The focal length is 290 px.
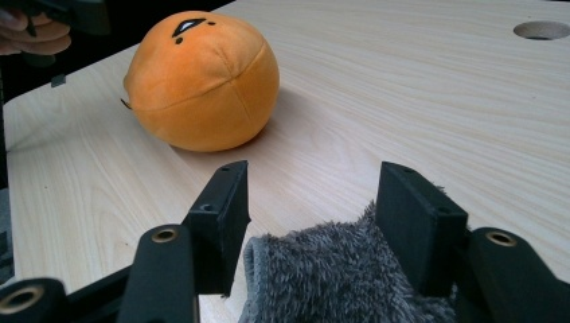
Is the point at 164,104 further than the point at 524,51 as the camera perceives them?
No

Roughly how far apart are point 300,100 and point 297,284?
0.21 meters

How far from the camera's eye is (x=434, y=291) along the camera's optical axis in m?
0.07

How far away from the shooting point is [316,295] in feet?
0.42

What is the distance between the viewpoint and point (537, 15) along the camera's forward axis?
0.34 m

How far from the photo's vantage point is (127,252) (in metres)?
0.21

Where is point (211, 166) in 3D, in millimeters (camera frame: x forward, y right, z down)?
(259, -64, 4)

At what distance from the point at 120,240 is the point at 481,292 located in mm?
230

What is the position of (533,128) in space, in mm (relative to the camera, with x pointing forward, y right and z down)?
(216, 185, -25)

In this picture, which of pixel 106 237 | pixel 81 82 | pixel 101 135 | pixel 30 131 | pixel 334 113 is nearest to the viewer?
pixel 106 237

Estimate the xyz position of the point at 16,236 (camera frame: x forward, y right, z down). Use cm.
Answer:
(24.3, -22.4, 6.3)

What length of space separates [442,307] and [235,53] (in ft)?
0.61

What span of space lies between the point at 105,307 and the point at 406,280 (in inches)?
4.28

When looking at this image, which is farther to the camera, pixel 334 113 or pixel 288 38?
pixel 288 38

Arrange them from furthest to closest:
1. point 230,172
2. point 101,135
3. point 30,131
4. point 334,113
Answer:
1. point 30,131
2. point 101,135
3. point 334,113
4. point 230,172

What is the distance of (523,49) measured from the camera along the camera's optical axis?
0.29m

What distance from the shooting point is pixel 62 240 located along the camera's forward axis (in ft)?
0.75

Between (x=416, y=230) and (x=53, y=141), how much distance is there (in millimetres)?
417

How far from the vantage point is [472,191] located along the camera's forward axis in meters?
0.19

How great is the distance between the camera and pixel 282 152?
25.2cm

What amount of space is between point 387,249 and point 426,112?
0.16 m

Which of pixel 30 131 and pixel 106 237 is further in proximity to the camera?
pixel 30 131

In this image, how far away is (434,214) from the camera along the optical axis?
0.227ft
